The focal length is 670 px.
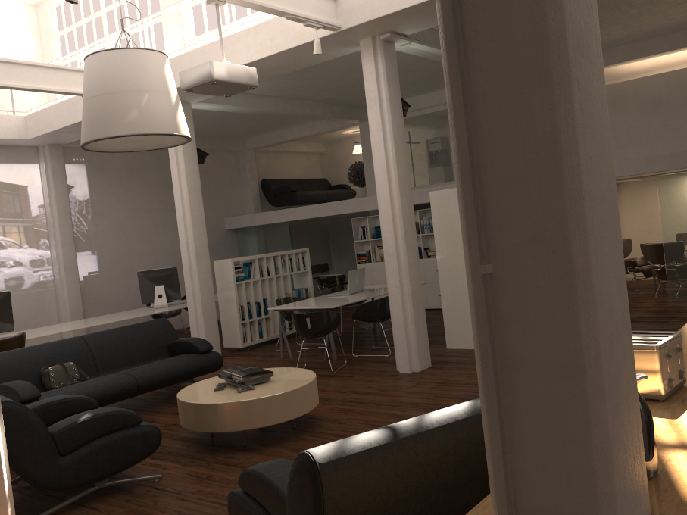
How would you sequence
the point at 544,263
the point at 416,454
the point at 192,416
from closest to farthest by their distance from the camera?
the point at 544,263, the point at 416,454, the point at 192,416

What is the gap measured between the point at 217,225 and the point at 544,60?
1859cm

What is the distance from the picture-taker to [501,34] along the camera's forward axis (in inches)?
79.5

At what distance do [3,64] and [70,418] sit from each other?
6.70m

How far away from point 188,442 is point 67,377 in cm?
250

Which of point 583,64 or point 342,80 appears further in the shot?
point 342,80

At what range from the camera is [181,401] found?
747 cm

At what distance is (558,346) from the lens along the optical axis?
202cm

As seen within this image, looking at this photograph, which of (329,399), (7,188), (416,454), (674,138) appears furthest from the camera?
(7,188)

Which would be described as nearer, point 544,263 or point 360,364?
point 544,263

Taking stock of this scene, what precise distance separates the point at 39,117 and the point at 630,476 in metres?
14.7

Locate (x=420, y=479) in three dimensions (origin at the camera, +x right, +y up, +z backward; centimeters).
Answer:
(42, -121, -368)

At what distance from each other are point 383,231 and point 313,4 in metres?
3.34

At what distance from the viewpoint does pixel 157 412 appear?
943 centimetres

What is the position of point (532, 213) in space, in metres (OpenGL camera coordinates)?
(0.57, 0.13, -2.02)

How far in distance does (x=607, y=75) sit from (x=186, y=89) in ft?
42.1

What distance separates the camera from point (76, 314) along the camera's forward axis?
16010mm

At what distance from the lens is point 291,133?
19412mm

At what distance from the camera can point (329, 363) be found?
10.6 metres

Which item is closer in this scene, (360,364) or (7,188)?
(360,364)

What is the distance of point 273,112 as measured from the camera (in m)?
14.9

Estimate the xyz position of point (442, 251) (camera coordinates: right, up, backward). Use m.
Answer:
(1.69, 0.11, -11.39)

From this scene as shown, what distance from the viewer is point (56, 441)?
5978 mm
